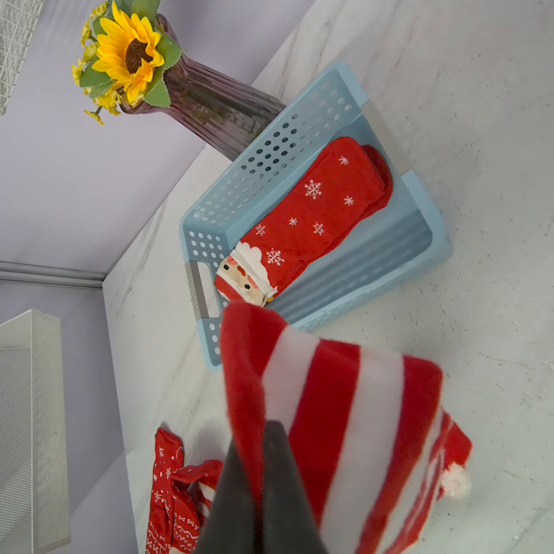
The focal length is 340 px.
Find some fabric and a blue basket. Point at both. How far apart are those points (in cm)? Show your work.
Fabric: at (345, 188), depth ≈ 38.0 cm
Blue basket: at (395, 243), depth ≈ 35.6 cm
Offset in the image plane ≈ 7.4 cm
Depth offset = 38.0 - 35.6 = 2.4 cm
Straight-line distance = √(offset in the image plane² + depth offset²) = √(7.4² + 2.4²) = 7.8 cm
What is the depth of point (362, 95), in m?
0.32
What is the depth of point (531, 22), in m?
0.31
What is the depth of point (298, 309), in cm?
42.4
